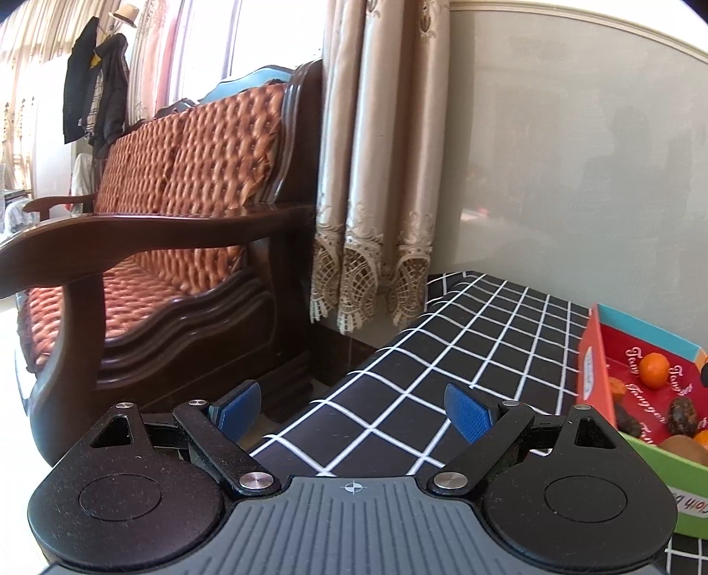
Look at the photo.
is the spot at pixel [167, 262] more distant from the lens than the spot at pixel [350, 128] yes
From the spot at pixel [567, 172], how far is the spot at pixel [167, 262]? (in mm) approx. 920 millimeters
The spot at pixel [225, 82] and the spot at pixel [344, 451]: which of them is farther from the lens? the spot at pixel [225, 82]
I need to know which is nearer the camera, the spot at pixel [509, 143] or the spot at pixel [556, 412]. the spot at pixel [556, 412]
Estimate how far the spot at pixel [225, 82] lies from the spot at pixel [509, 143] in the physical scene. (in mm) approx. 768 millimeters
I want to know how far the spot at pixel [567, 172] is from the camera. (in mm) approx. 426 millimeters
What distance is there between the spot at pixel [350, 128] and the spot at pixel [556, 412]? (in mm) approx. 462 millimeters
